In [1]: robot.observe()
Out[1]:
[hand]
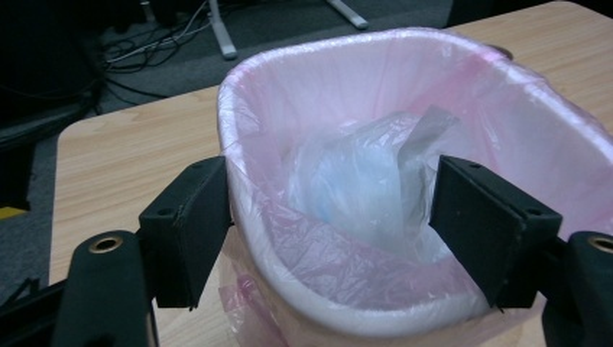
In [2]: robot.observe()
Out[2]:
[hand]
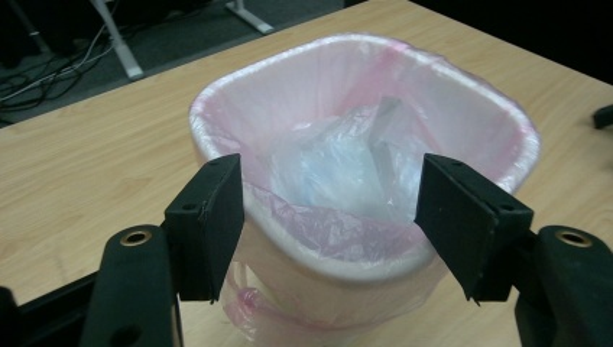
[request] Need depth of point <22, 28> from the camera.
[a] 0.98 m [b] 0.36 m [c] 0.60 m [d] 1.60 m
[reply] [d] 1.60 m
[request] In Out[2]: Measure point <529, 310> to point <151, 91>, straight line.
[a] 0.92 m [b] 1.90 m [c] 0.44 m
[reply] [c] 0.44 m
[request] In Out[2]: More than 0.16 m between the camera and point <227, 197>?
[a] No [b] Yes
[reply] [a] No
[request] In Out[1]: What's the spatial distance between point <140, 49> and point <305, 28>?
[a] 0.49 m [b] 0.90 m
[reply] [b] 0.90 m
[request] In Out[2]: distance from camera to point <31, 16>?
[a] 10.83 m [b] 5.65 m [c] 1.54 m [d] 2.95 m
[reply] [c] 1.54 m
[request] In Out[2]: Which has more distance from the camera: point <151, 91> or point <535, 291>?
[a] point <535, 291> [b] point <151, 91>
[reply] [b] point <151, 91>
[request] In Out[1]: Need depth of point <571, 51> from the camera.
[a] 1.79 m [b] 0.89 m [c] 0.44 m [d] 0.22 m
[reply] [c] 0.44 m
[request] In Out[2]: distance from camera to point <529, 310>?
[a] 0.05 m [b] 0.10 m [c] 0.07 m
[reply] [c] 0.07 m
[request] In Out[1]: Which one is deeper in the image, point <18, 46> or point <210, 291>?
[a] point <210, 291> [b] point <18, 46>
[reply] [b] point <18, 46>
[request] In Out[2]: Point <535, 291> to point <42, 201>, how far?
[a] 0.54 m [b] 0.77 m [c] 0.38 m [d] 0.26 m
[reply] [c] 0.38 m
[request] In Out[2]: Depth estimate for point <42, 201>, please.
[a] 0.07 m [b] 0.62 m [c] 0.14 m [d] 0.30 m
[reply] [d] 0.30 m
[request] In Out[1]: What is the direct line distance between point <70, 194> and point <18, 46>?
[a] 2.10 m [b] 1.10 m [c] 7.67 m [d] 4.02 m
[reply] [b] 1.10 m
